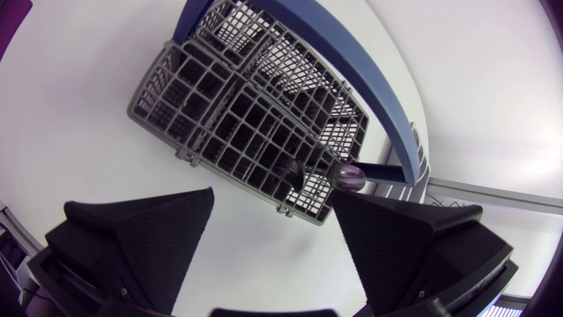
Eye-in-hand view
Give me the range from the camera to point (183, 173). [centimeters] 24 cm
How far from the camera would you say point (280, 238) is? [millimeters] 322 mm
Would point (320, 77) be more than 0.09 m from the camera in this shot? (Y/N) Y
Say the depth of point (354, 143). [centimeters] 22 cm
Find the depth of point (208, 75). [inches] 6 in
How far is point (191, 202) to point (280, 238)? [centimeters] 28 cm
